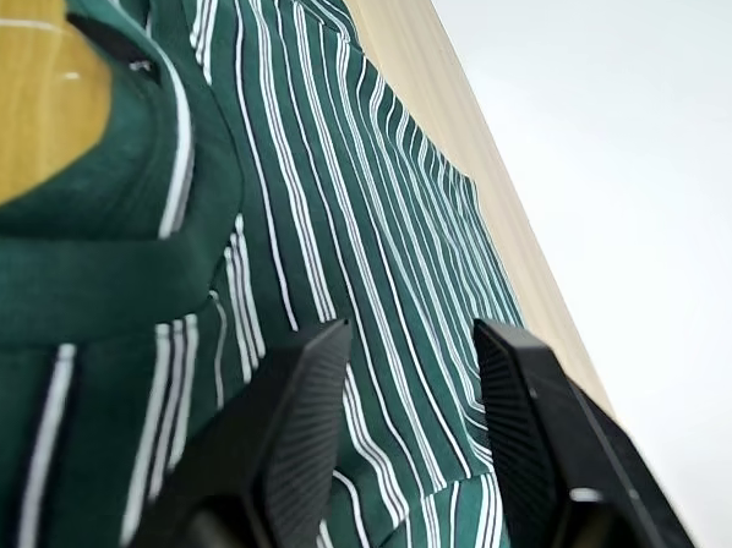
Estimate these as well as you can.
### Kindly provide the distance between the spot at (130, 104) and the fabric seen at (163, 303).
roughly 6.6 cm

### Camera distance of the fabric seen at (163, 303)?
roughly 11.3 cm

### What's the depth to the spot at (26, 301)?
roughly 8.5 cm

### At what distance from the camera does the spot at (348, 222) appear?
roughly 21.8 cm

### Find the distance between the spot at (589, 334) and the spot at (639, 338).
roughly 6.8 cm

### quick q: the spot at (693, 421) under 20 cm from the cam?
no

